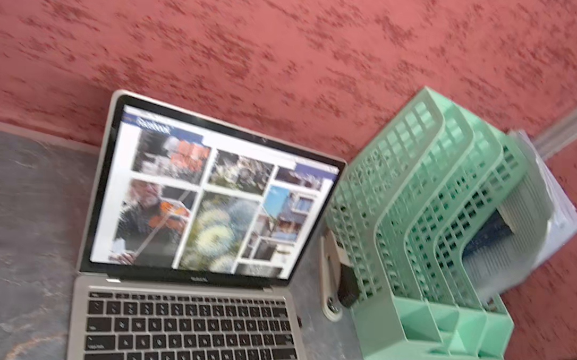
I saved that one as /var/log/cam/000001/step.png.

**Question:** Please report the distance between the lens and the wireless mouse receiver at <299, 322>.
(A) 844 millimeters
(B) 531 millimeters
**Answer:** (B)

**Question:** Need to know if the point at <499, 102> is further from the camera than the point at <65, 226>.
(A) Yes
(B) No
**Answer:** (A)

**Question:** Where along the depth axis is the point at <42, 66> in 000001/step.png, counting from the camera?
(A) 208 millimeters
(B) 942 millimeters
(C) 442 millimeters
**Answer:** (C)

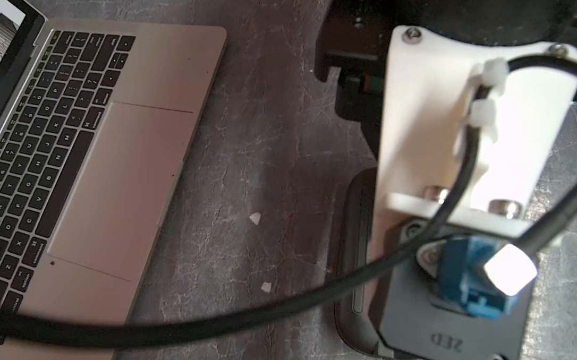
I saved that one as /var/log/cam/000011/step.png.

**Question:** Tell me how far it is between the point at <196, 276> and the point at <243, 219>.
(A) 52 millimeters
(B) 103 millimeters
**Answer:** (A)

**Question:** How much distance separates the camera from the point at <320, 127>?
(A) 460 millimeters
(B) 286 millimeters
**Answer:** (B)

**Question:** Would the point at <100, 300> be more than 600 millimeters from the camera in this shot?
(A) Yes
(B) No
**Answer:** (B)

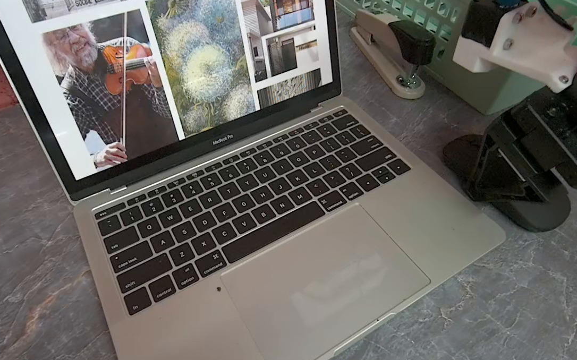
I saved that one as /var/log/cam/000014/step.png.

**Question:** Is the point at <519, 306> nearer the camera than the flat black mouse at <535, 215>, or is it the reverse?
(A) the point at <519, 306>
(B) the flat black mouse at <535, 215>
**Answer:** (A)

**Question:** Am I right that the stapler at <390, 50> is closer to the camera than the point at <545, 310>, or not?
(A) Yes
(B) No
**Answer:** (B)

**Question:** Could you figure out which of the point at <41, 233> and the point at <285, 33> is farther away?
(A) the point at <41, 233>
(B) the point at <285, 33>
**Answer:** (B)

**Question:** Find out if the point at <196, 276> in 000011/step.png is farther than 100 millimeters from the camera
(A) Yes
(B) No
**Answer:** (A)

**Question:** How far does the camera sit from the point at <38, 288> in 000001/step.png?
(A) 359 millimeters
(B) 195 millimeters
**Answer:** (A)

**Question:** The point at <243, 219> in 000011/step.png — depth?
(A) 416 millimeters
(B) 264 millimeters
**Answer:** (B)

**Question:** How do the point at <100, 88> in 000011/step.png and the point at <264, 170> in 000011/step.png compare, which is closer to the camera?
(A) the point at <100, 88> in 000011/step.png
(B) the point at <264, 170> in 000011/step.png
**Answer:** (B)

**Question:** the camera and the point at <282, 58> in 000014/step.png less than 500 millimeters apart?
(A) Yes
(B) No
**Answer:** (A)

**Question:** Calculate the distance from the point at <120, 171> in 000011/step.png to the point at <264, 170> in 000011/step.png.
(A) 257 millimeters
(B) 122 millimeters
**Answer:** (B)

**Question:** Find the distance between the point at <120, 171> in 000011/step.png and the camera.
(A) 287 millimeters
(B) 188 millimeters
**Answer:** (A)

